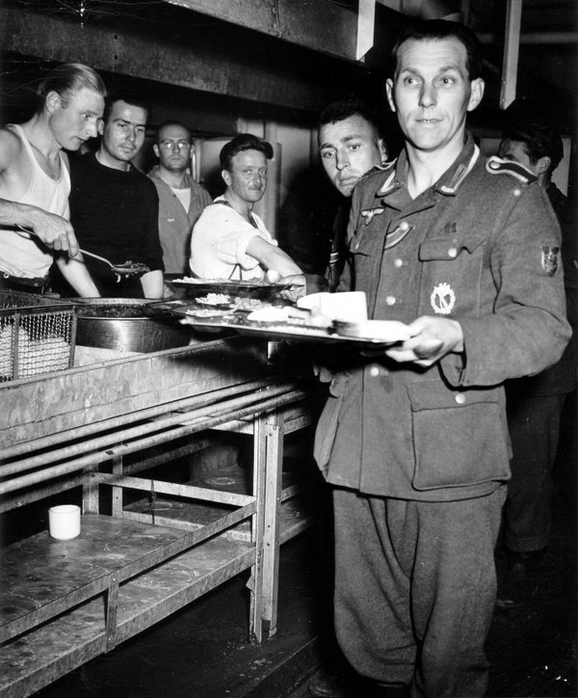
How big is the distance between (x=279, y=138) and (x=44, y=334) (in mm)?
6170

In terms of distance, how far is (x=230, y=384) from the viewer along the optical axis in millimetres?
2771

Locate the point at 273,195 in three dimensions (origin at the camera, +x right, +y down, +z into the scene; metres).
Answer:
(-0.18, -1.70, 7.63)

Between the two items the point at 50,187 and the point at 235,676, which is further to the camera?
the point at 50,187

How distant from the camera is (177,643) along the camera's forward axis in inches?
116

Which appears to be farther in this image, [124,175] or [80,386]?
[124,175]

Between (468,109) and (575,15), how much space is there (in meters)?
6.80

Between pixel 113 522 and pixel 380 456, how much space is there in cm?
136

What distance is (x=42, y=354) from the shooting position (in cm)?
214

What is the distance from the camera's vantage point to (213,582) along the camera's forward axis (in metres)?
2.61

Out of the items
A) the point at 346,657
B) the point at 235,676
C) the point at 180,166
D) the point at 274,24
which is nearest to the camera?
the point at 346,657

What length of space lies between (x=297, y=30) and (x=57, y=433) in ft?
7.81

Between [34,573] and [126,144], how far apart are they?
8.72 ft

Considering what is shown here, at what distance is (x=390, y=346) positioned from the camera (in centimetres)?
165

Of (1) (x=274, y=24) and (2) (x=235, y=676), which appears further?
(1) (x=274, y=24)

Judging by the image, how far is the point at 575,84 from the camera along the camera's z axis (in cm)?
764

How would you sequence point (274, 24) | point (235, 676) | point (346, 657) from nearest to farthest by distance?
point (346, 657)
point (235, 676)
point (274, 24)

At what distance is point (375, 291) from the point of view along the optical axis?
2.02 m

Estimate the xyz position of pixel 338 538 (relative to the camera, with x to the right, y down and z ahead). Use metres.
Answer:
(0.15, 0.58, 2.10)

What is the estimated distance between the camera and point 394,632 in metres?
2.13

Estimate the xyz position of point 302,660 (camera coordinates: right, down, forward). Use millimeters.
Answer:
(54, 1285, 2848)

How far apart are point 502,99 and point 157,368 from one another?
3.61 m

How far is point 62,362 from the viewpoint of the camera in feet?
7.27
